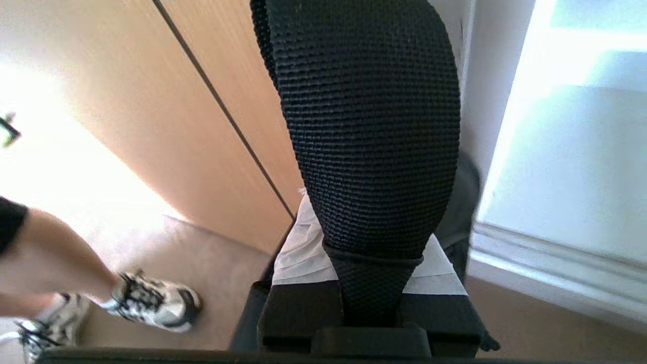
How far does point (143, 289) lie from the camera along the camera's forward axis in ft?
2.62

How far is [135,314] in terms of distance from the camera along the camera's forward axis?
30.61 inches

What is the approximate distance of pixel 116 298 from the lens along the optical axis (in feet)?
2.50
